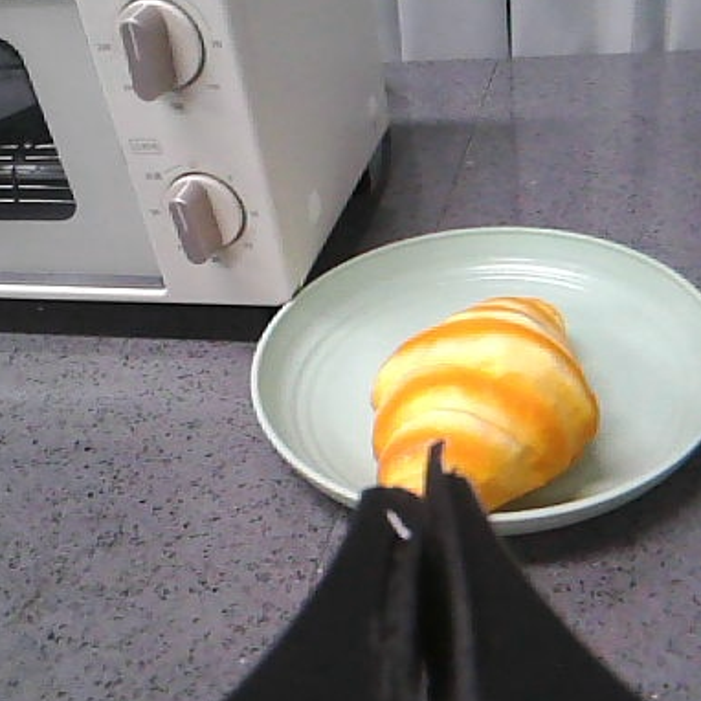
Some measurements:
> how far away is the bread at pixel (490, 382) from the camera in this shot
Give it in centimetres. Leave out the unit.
30.2
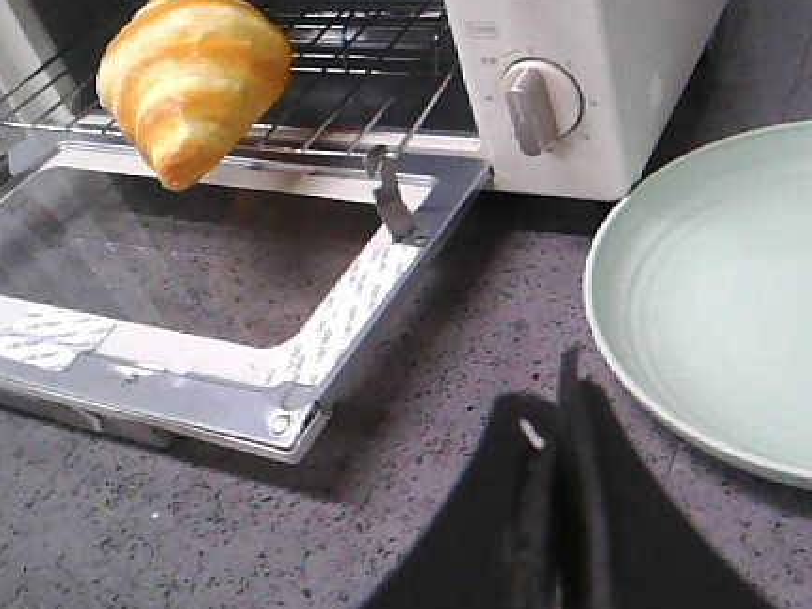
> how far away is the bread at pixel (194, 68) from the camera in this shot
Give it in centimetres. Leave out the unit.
38.0
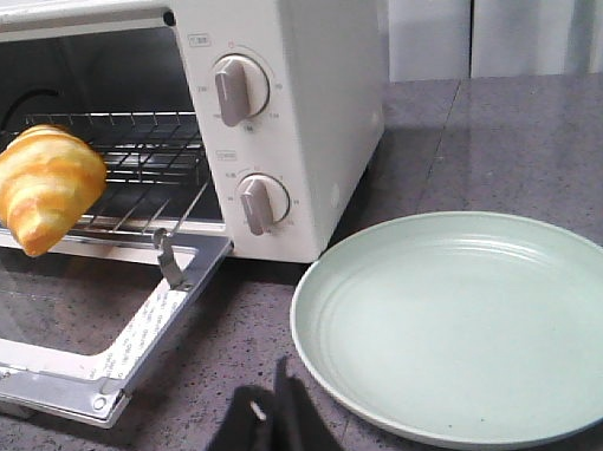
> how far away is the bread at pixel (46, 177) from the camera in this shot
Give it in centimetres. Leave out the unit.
38.0
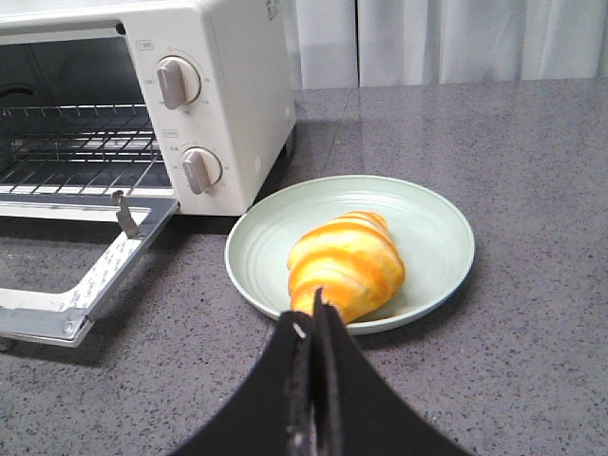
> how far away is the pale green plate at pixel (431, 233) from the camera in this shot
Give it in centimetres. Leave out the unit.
39.7
